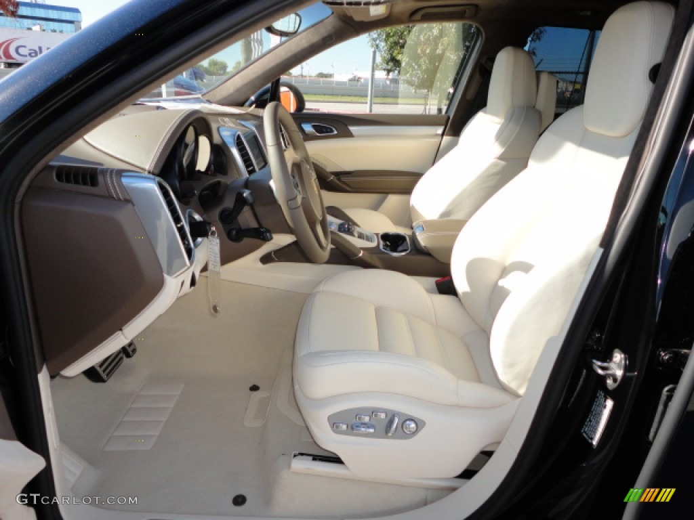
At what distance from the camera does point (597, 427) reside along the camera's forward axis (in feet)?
2.74

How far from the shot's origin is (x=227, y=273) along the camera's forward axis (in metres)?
1.73

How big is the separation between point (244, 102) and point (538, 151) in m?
1.44

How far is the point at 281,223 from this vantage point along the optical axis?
67.4 inches

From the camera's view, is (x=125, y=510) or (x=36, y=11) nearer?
(x=125, y=510)

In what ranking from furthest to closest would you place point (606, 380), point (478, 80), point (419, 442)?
point (478, 80) > point (419, 442) > point (606, 380)

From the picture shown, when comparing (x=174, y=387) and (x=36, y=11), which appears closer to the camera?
(x=174, y=387)

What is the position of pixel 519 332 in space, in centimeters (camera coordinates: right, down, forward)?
(34, 14, 100)

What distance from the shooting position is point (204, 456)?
4.37 ft

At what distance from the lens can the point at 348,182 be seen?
290 centimetres

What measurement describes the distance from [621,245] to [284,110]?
1085mm

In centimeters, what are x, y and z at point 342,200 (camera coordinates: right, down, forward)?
(-3, -34, 291)

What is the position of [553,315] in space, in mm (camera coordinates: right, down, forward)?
(394, 105, 965)

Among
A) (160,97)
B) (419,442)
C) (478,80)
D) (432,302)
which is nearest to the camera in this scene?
(419,442)

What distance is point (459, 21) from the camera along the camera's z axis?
2525mm

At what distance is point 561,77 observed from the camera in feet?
7.91

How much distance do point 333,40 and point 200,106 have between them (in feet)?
2.13

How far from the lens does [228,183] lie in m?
1.72

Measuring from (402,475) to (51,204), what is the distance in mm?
892

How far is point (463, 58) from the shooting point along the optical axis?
9.41 ft

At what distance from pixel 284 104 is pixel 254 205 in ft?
4.33

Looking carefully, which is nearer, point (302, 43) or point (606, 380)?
point (606, 380)

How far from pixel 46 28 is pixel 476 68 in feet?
16.2
